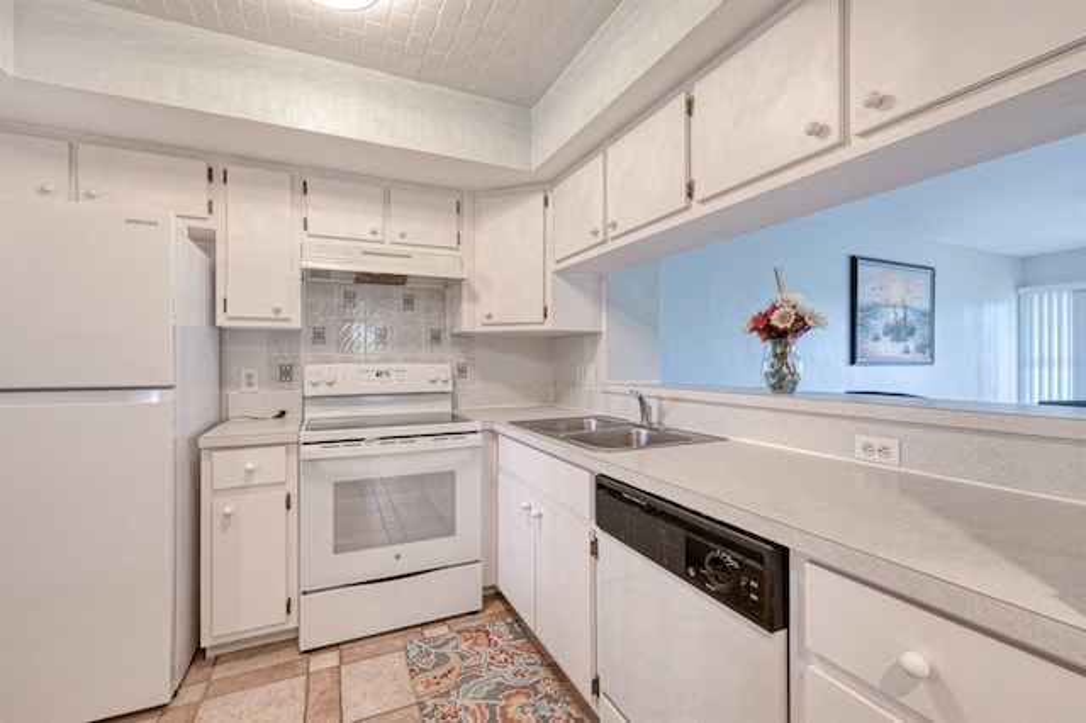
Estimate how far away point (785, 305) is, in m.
1.69
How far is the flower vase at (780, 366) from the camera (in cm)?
167.8
